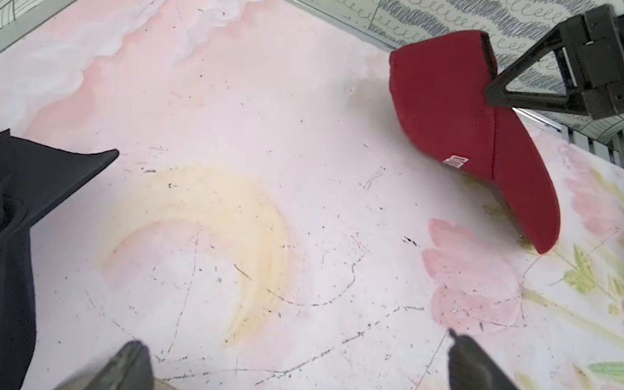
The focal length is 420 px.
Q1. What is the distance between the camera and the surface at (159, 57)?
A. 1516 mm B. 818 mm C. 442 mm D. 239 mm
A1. C

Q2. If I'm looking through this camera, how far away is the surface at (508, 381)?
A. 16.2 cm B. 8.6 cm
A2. B

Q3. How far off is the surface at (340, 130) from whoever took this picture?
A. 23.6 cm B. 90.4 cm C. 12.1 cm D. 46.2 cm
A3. D

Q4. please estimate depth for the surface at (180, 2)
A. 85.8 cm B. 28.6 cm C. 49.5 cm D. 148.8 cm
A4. C

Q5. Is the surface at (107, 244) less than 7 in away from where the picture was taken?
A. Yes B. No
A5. B

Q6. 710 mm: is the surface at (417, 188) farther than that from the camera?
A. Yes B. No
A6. B

